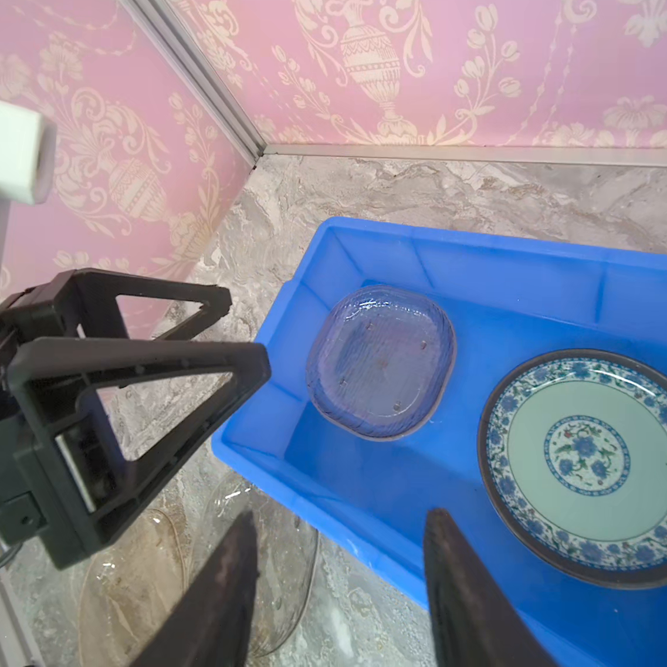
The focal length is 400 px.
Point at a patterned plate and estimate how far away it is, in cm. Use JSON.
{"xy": [603, 453], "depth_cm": 28.9}
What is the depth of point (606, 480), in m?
0.281
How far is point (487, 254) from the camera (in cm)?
32.2
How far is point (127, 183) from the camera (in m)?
0.621
